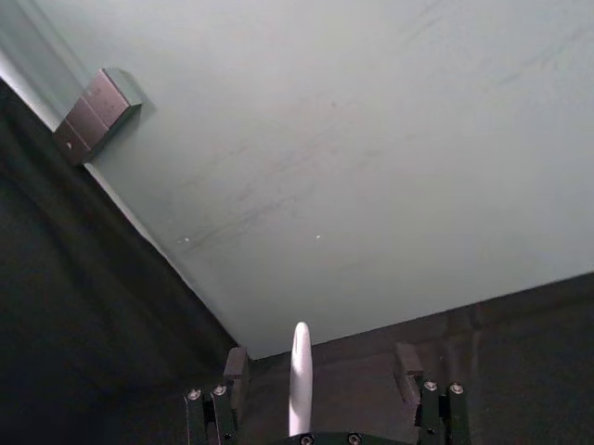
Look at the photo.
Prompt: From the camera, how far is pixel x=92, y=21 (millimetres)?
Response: approximately 722 millimetres

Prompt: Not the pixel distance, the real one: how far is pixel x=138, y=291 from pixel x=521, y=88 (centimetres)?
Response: approximately 91 centimetres

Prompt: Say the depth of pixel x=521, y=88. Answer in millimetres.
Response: approximately 536 millimetres

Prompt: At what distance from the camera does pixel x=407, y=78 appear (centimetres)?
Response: approximately 58 centimetres

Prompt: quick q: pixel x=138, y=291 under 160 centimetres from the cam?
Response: yep

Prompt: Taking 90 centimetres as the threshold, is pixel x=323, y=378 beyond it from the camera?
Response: nope

